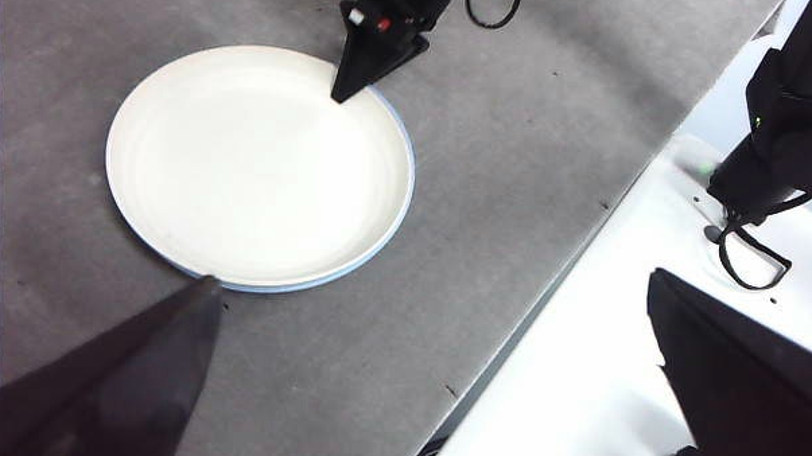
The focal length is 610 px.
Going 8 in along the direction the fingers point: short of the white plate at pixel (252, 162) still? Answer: yep
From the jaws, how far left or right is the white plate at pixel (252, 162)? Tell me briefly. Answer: Approximately 5.7 in left.
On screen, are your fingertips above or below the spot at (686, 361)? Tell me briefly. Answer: The fingertips appear above the spot at (686, 361) in the picture.
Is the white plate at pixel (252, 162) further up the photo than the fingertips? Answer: Yep.
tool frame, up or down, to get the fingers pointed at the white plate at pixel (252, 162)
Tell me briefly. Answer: Move down.
